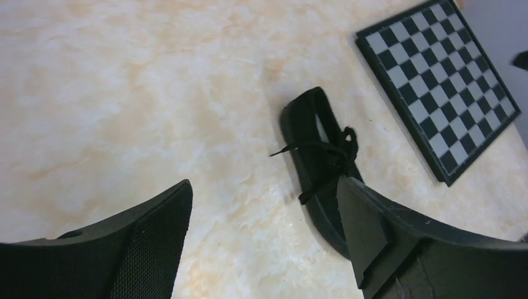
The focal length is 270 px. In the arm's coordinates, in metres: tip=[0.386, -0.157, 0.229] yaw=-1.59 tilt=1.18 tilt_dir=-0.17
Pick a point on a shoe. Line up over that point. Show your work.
Shoe: pixel (321, 146)
Where the gripper would land: (212, 208)
Offset right in the image ≈ 0.130 m
Offset up in the image ≈ 0.080 m
Image right, in the arm's axes = (cos(yaw), sin(yaw)) = (cos(-1.59), sin(-1.59)) = (-0.019, -1.000)
Image up, in the arm's axes = (-sin(yaw), cos(yaw)) = (1.000, -0.019)
Move = offset right * image right + offset up * image up = 0.130 * (-0.019, -1.000) + 0.080 * (1.000, -0.019) = (0.078, -0.132) m
Target = tip + move = (0.386, -0.157) + (0.078, -0.132) = (0.464, -0.289) m
Length of the move = sqrt(0.078^2 + (-0.132)^2) = 0.153 m
Lined up before moving (within 0.02 m)? 0.153 >= 0.02, so no
